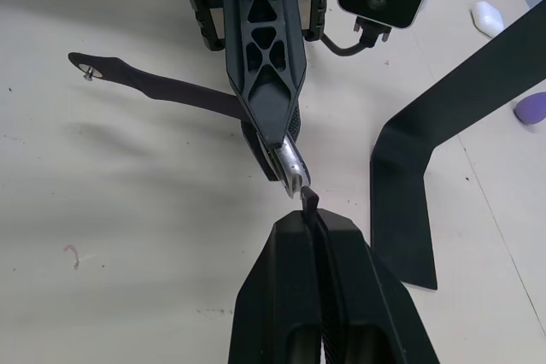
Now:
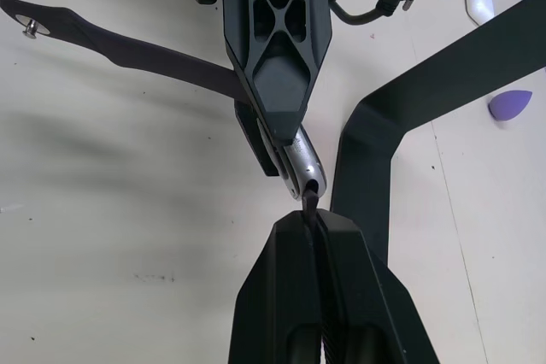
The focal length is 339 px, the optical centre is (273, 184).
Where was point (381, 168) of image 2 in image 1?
[415, 186]
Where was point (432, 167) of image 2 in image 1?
[466, 179]
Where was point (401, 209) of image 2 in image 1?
[441, 224]
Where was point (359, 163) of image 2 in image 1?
[392, 183]
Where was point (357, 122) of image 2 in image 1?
[385, 144]
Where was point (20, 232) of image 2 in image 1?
[97, 278]
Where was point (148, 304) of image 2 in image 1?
[213, 336]
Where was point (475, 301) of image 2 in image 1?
[538, 311]
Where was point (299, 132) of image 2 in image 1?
moved
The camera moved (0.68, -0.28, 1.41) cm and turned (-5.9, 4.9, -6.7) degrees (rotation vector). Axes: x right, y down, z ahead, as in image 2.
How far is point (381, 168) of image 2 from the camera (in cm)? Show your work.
Match in image 1: (415, 186)
Lens distortion: small
Without the rotation = (415, 186) rotated by (5.9, -4.9, 6.7) degrees = (383, 166)
Disparity in x = 383 − 381 = 2 px, too small to triangulate
Depth ≈ 28.3 cm
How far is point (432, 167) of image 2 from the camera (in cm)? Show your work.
Match in image 1: (466, 179)
Lens distortion: small
Without the rotation = (466, 179) rotated by (5.9, -4.9, 6.7) degrees = (431, 165)
Disparity in y = 165 − 167 = -2 px, too small to triangulate
Depth ≈ 33.6 cm
